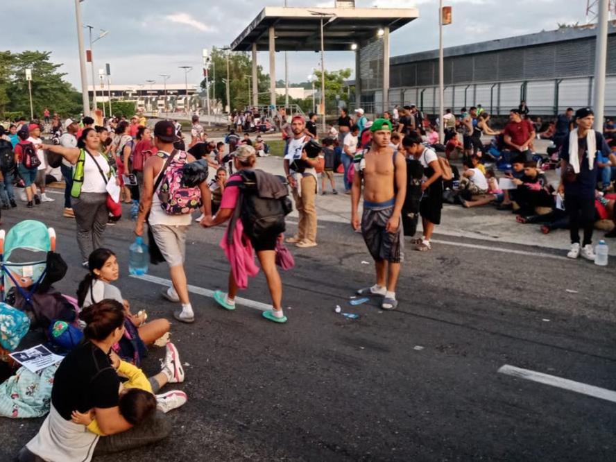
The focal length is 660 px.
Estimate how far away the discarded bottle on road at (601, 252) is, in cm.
826.6
